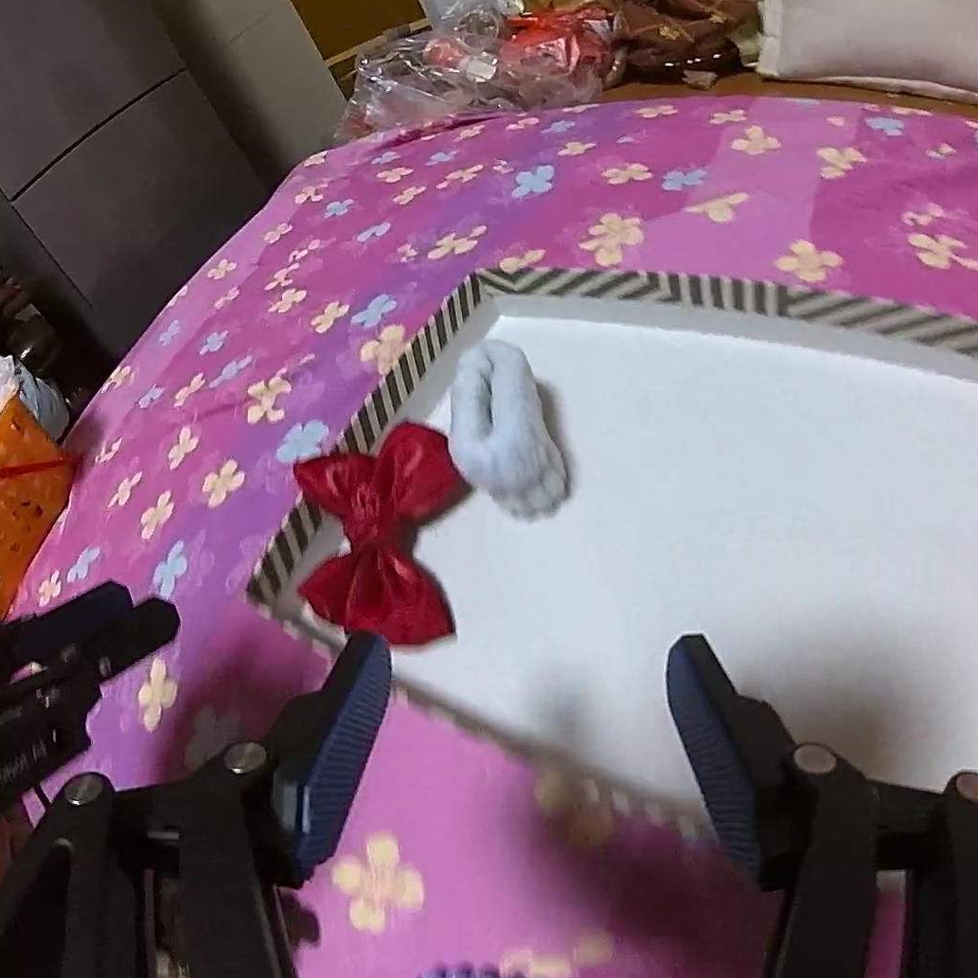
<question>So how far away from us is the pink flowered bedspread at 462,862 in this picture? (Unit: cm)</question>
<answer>It's about 18.0 centimetres away.</answer>
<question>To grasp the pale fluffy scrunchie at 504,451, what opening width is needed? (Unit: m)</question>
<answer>Something like 0.040 metres.</answer>
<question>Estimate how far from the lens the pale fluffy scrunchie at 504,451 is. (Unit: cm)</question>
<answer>Close to 22.8 centimetres.</answer>
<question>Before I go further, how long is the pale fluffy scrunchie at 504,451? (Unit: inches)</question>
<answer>Roughly 3.3 inches at its longest.</answer>
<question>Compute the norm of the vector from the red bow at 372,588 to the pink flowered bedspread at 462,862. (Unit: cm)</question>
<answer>roughly 11.9 centimetres</answer>
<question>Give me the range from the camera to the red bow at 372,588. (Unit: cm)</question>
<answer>The camera is 23.9 centimetres from the red bow at 372,588.</answer>
